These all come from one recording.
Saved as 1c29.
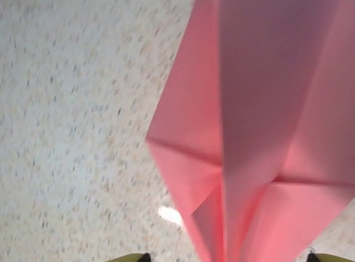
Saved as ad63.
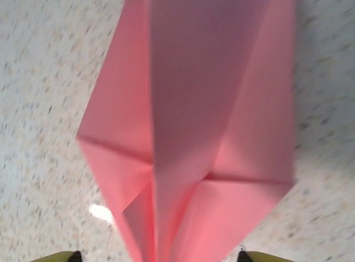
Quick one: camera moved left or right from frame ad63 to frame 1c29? left
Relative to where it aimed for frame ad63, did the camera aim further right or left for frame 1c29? left
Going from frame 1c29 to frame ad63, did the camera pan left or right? right
